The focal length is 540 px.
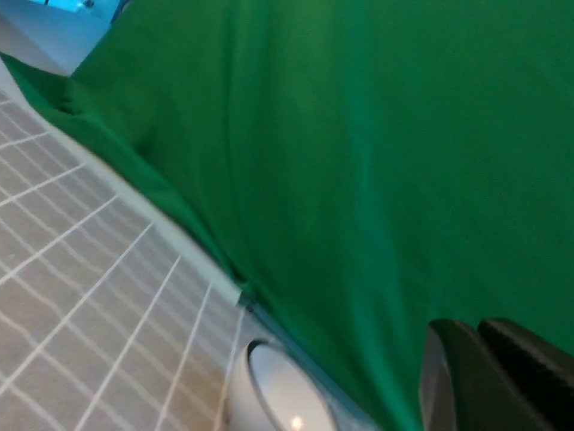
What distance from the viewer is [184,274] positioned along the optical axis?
56.2 cm

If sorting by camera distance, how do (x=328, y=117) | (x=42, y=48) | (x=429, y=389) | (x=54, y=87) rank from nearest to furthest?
(x=429, y=389) < (x=328, y=117) < (x=54, y=87) < (x=42, y=48)

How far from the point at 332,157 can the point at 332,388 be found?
0.895 feet

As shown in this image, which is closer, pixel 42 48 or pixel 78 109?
pixel 78 109

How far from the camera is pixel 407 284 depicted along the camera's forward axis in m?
0.658

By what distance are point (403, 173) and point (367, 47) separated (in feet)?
0.472

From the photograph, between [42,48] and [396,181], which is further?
[42,48]

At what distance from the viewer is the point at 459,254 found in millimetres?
624

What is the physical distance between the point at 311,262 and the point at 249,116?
0.191 m

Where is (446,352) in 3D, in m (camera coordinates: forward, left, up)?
(0.103, -0.030, -0.026)

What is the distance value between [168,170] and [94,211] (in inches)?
5.82

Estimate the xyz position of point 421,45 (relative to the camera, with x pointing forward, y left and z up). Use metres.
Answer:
(0.564, -0.137, 0.174)

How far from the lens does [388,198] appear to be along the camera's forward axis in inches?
24.88

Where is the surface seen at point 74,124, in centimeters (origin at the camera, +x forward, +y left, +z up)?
(61.2, 24.4, 10.5)

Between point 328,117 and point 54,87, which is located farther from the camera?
point 54,87

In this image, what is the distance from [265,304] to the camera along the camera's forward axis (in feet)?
2.173

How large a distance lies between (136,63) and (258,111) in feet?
0.504

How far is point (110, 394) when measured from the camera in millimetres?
348

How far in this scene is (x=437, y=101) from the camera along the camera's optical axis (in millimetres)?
580

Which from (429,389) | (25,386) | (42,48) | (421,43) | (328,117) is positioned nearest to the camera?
(429,389)

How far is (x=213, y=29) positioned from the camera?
59.8cm

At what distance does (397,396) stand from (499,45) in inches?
16.87

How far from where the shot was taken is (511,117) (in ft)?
1.853
